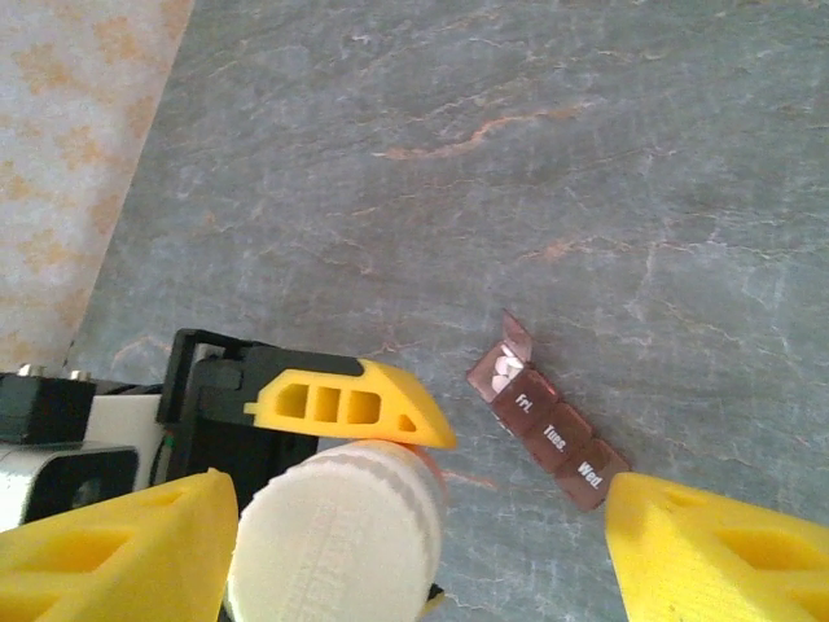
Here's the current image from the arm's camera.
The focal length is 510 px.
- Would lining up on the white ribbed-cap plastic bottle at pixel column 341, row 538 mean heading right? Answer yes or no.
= no
